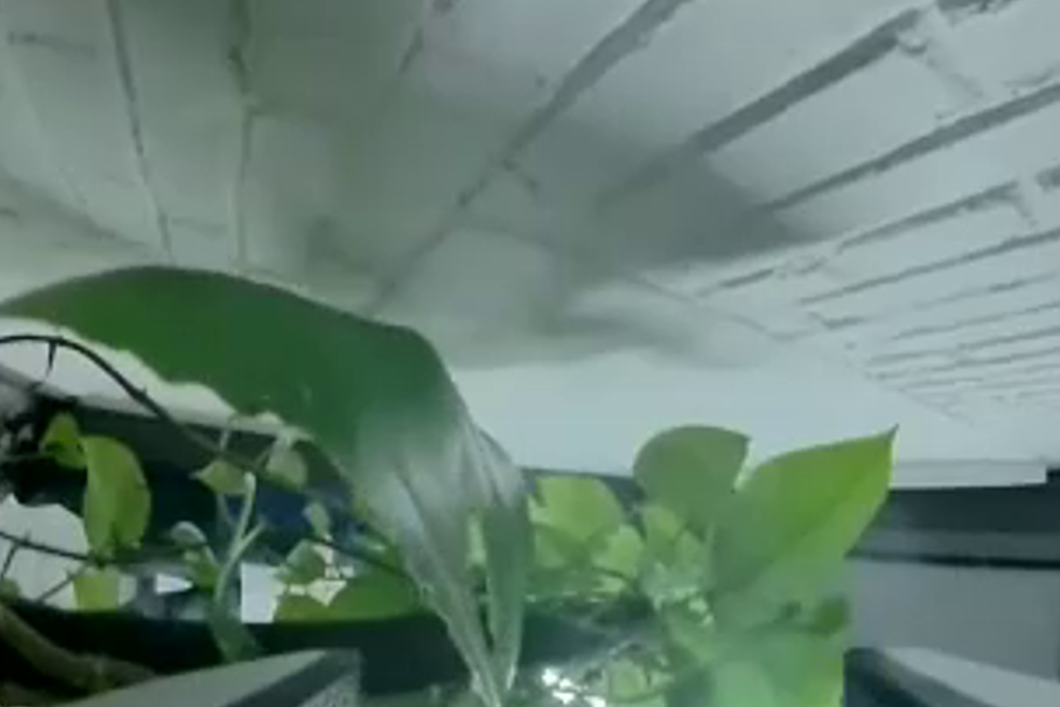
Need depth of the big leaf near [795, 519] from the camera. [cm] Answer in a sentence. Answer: The big leaf near [795, 519] has a depth from the camera of 42.8 centimeters.
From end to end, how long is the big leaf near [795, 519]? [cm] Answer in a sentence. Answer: Tip to tip, the big leaf near [795, 519] measures about 18.2 centimeters.
